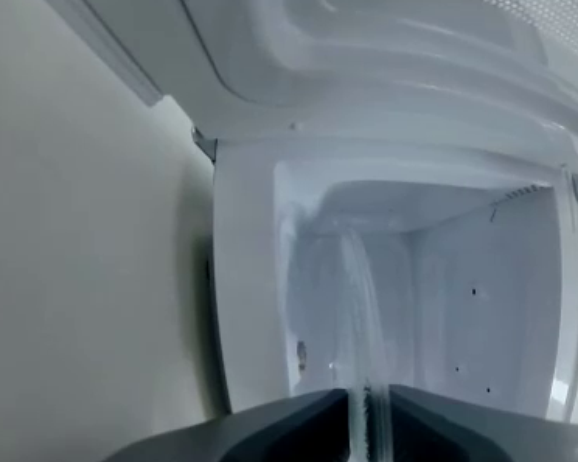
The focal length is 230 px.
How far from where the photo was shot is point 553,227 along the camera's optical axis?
9.0 cm

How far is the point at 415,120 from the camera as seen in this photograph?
0.08 metres

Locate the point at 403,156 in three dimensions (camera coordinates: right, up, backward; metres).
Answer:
(0.053, 0.038, -0.105)

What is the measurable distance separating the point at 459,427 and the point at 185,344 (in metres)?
0.12

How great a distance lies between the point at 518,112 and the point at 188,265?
15.8 cm

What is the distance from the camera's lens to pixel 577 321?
7.2 cm

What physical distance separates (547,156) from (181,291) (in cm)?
19.6

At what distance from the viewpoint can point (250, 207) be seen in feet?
0.36

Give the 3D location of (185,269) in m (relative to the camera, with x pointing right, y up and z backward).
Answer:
(-0.051, -0.018, -0.116)

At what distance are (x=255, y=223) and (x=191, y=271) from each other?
0.04 m

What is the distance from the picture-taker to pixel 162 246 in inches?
3.96

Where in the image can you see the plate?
[361, 347]

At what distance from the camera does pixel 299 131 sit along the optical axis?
10.0cm

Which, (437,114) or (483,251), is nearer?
(437,114)

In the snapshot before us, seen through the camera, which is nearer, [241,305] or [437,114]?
[437,114]

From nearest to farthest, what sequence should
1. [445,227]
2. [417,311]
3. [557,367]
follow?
[557,367] → [445,227] → [417,311]

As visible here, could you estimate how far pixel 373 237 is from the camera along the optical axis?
0.33 metres

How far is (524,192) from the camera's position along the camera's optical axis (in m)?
0.11
